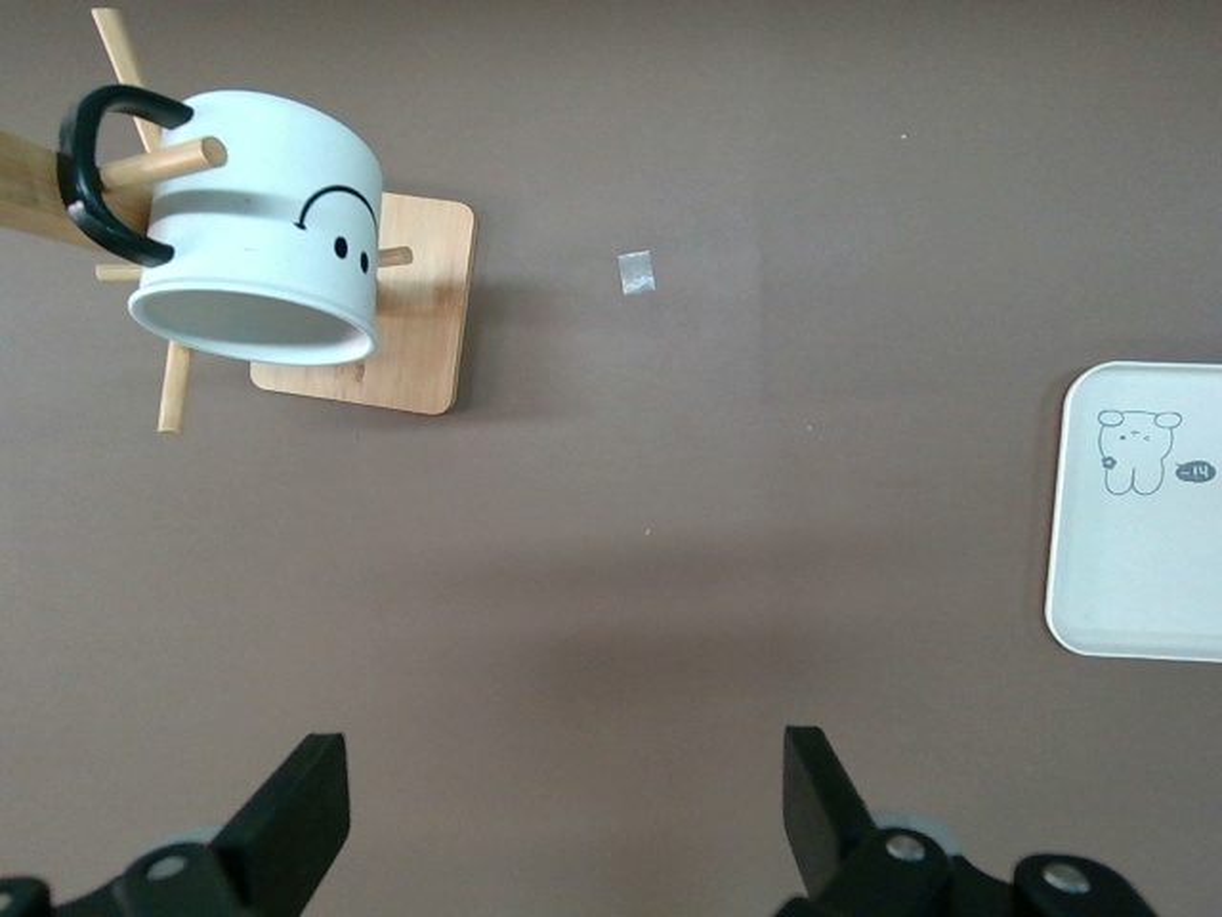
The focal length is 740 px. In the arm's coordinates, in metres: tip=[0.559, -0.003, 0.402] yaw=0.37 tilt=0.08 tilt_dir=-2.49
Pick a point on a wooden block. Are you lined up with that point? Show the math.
Wooden block: at (409, 373)
Where the gripper would land: (644, 489)
Offset right in the image ≈ -0.178 m
Offset up in the image ≈ 0.091 m
Image right, in the arm's axes = (cos(yaw), sin(yaw)) = (cos(0.37), sin(0.37)) = (0.932, 0.362)
Image up, in the arm's axes = (-sin(yaw), cos(yaw)) = (-0.362, 0.932)
Move = offset right × image right + offset up × image up = -0.178 × (0.932, 0.362) + 0.091 × (-0.362, 0.932) = (-0.199, 0.020) m
Goal = tip + move = (0.559, -0.003) + (-0.199, 0.020) = (0.360, 0.017) m
Distance to move = √((-0.199)² + 0.020²) = 0.200 m
Lined up (within 0.02 m)? 0.200 ≥ 0.02, so no
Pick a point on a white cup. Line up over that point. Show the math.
White cup: at (256, 253)
Where the gripper would land: (644, 489)
Offset right in the image ≈ -0.131 m
Offset up in the image ≈ 0.130 m
Image right, in the arm's axes = (cos(yaw), sin(yaw)) = (cos(0.37), sin(0.37)) = (0.932, 0.362)
Image up, in the arm's axes = (-sin(yaw), cos(yaw)) = (-0.362, 0.932)
Move = offset right × image right + offset up × image up = -0.131 × (0.932, 0.362) + 0.130 × (-0.362, 0.932) = (-0.169, 0.074) m
Goal = tip + move = (0.559, -0.003) + (-0.169, 0.074) = (0.390, 0.071) m
Distance to move = √((-0.169)² + 0.074²) = 0.184 m
Lined up before the move (within 0.02 m)? 0.184 ≥ 0.02, so no
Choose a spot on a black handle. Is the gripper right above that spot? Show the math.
Black handle: at (79, 172)
Where the gripper would land: (644, 489)
Offset right in the image ≈ -0.174 m
Offset up in the image ≈ 0.153 m
Image right, in the arm's axes = (cos(yaw), sin(yaw)) = (cos(0.37), sin(0.37)) = (0.932, 0.362)
Image up, in the arm's axes = (-sin(yaw), cos(yaw)) = (-0.362, 0.932)
Move = offset right × image right + offset up × image up = -0.174 × (0.932, 0.362) + 0.153 × (-0.362, 0.932) = (-0.218, 0.080) m
Goal = tip + move = (0.559, -0.003) + (-0.218, 0.080) = (0.341, 0.077) m
Distance to move = √((-0.218)² + 0.080²) = 0.232 m
Lined up (within 0.02 m)? 0.232 ≥ 0.02, so no
